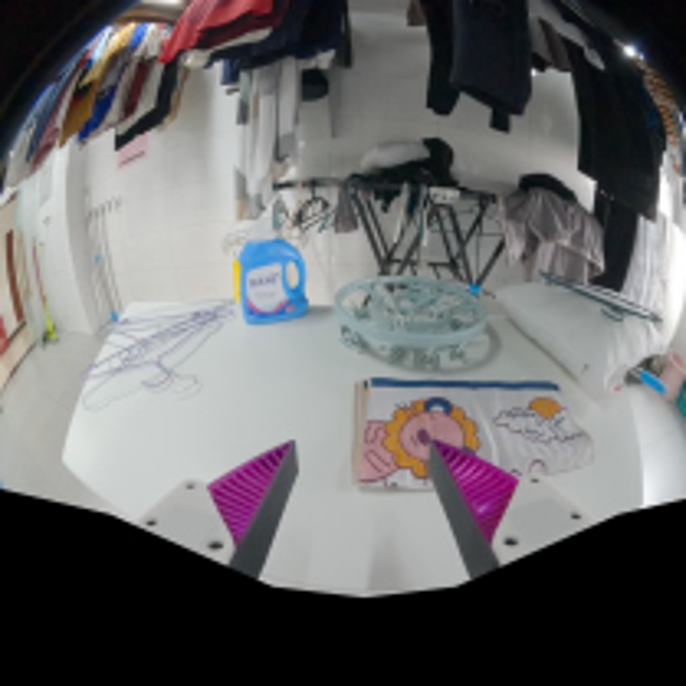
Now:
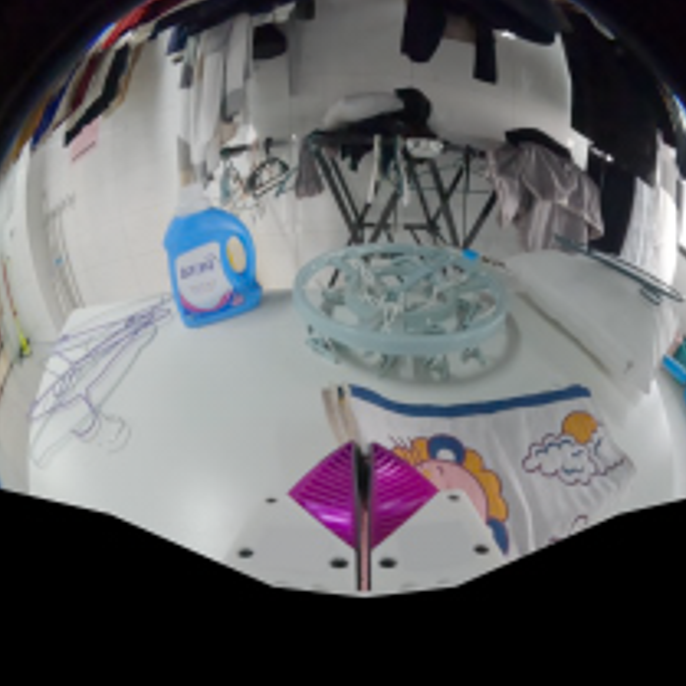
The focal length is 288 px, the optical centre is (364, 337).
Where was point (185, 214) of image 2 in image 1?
[257, 241]
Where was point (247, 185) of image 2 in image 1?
[295, 219]
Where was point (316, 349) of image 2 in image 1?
[346, 344]
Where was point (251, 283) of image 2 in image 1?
[300, 297]
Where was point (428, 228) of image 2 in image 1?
[450, 266]
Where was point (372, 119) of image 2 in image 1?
[402, 166]
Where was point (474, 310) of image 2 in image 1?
[465, 326]
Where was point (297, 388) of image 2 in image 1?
[332, 366]
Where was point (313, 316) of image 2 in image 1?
[346, 319]
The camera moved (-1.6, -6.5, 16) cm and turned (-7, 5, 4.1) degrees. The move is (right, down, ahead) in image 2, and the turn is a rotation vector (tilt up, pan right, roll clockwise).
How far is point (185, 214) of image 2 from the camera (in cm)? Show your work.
In image 1: (257, 241)
Lens distortion: too large to triangulate
Estimated depth ≈ 33.3 cm
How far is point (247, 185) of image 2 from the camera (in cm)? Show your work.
In image 1: (295, 219)
Lens distortion: too large to triangulate
Estimated depth ≈ 71.4 cm
